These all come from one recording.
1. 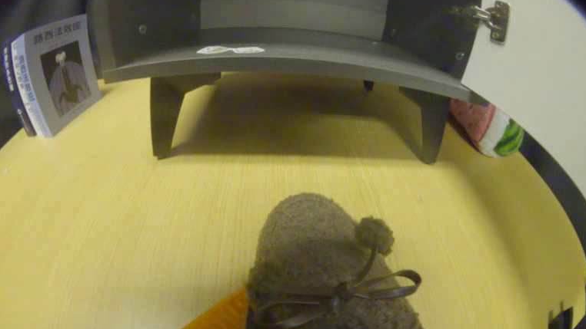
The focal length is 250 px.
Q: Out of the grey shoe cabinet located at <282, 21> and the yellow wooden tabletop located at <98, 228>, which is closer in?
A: yellow wooden tabletop
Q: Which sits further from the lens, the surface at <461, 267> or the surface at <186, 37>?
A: surface at <186, 37>
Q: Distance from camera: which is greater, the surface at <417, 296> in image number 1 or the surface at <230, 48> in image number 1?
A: surface at <230, 48> in image number 1
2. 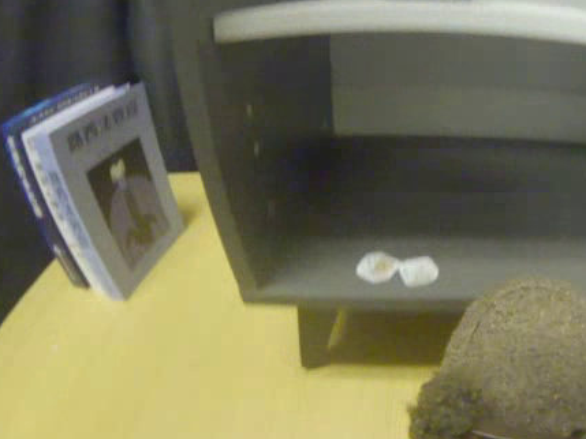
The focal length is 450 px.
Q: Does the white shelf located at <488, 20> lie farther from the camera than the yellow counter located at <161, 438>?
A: No.
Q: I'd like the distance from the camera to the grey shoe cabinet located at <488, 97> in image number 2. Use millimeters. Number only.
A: 471
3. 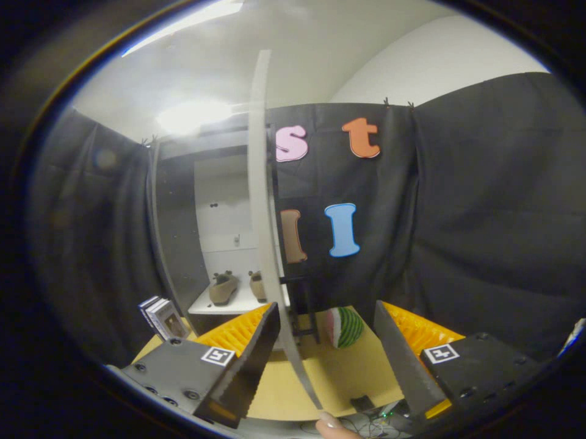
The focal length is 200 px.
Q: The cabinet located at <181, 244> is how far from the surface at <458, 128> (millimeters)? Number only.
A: 1200
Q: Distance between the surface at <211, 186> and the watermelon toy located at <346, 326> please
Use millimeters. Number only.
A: 858
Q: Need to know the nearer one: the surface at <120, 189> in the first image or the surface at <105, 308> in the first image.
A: surface at <105, 308> in the first image
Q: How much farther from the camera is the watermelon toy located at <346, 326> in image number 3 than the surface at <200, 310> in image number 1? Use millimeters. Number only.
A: 538
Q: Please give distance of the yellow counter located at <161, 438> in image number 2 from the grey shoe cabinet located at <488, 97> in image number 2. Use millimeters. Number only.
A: 534
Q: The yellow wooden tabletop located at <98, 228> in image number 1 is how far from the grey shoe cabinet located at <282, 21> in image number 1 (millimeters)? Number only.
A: 460
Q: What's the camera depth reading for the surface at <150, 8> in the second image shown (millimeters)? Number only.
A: 738
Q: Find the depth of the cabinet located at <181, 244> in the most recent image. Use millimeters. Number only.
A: 624
